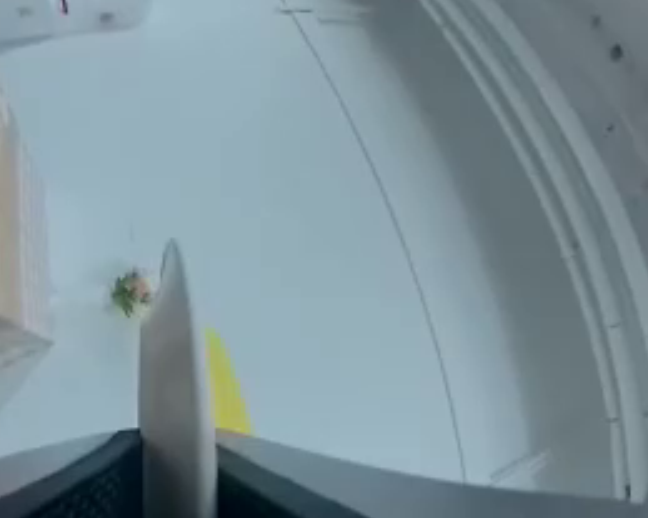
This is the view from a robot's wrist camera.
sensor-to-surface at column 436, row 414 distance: 1.48 m.
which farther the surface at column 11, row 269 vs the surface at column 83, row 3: The surface at column 83, row 3.
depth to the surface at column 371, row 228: 1.64 m.
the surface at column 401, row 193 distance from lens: 1.79 m.
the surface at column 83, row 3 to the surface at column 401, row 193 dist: 1.75 m.
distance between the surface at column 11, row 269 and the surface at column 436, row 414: 1.50 m.
